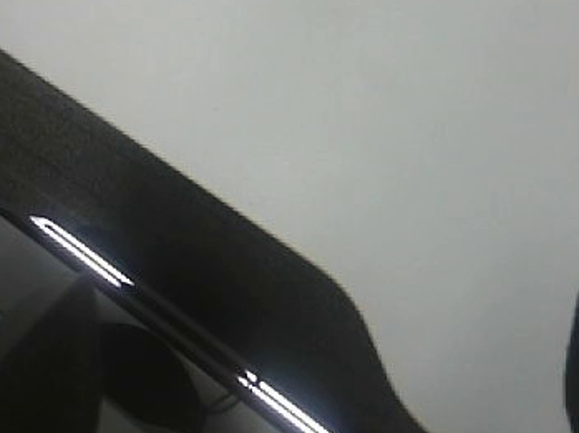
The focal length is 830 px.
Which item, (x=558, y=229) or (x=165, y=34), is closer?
(x=558, y=229)

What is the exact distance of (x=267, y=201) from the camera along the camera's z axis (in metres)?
0.31

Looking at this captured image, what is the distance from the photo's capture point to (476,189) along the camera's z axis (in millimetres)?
295

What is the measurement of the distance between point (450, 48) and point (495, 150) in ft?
0.14

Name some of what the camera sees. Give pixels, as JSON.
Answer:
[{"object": "bright glint", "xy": [292, 413]}]

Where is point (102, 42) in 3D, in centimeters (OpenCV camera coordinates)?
(-7.5, -7.0, 33.1)

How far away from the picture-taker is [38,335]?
0.10 m

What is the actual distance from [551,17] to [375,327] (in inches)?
5.07

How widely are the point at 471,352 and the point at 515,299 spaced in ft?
0.08

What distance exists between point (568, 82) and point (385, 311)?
0.344ft

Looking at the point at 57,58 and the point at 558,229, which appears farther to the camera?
the point at 57,58

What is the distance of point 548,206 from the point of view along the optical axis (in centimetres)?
28.9

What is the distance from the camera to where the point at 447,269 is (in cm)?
29.6

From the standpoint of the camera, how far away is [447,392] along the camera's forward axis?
0.29 m

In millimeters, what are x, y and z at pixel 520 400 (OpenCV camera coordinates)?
(78, 62, 288)

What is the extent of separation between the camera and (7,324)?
0.337 feet

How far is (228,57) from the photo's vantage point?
1.045ft
